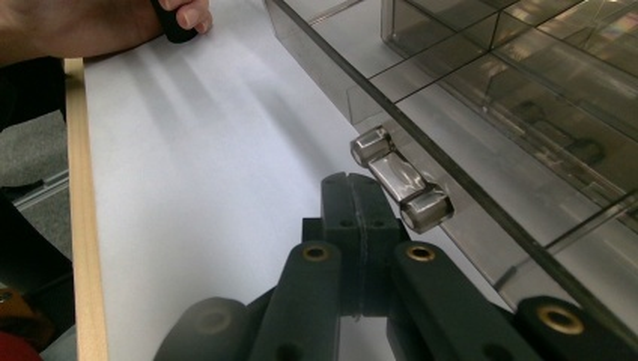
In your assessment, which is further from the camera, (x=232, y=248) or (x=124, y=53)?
(x=124, y=53)

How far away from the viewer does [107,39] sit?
0.781 feet

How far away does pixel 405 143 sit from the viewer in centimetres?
8.1

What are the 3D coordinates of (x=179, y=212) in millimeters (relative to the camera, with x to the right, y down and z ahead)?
(-66, 16, 155)

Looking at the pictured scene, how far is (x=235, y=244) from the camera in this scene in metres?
0.141

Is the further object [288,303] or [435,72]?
[435,72]

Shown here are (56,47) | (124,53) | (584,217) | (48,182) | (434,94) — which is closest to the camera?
(584,217)

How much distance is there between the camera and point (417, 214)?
7.3cm

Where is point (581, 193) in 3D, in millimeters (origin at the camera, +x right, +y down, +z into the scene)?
(105, 5, 130)

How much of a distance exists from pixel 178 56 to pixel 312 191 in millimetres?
161

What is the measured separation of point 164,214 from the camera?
0.156m

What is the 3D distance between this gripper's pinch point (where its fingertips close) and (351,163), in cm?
4.7

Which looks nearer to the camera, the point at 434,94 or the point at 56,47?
the point at 434,94

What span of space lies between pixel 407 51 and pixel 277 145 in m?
0.095

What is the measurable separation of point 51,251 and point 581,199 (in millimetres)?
487

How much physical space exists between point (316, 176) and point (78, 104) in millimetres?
218

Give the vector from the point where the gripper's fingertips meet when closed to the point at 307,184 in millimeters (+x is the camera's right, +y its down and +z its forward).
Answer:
(-14, -5, 41)

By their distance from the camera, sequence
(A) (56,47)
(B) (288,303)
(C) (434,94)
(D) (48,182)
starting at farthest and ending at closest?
(D) (48,182), (A) (56,47), (C) (434,94), (B) (288,303)

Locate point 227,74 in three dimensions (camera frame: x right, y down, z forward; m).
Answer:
(-0.059, -0.069, 0.214)

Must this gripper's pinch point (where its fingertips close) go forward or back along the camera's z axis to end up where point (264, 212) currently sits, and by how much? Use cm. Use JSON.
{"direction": "forward", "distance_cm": 3.6}

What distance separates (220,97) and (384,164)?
148 millimetres

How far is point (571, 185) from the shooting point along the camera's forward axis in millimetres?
132

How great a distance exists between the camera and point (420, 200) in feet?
0.243

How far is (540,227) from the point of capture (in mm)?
125

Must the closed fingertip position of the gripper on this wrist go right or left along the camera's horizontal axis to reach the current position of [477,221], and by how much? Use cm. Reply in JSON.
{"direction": "right", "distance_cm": 2.5}

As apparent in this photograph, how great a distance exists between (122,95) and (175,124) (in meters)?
0.058

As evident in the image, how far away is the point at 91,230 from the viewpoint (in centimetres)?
17.7
